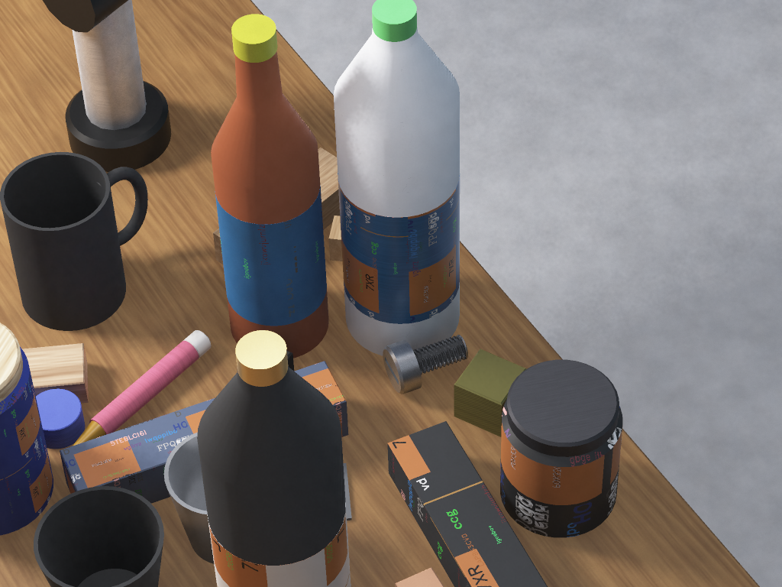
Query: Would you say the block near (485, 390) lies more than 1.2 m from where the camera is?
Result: Yep.
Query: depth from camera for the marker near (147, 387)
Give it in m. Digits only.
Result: 1.71
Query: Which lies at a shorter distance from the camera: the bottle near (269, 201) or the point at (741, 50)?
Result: bottle near (269, 201)
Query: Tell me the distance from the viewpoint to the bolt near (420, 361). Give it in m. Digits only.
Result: 1.71
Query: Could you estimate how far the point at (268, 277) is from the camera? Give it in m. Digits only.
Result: 1.68
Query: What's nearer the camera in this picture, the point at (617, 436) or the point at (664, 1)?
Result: point at (617, 436)
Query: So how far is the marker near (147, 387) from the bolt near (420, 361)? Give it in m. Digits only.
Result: 0.20
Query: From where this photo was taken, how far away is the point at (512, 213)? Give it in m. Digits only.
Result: 2.93
